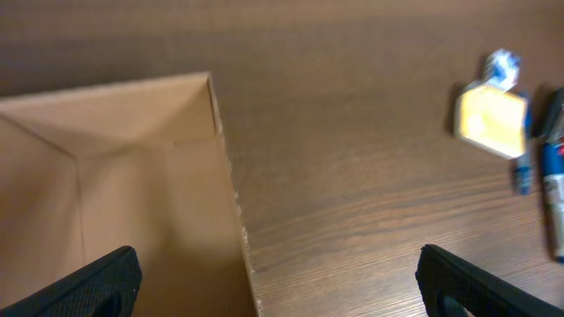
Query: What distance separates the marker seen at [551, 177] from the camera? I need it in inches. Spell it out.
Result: thirteen inches
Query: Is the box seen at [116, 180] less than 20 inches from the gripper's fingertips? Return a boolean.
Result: true
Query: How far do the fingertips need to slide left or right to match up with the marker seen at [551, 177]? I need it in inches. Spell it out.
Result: right thirteen inches
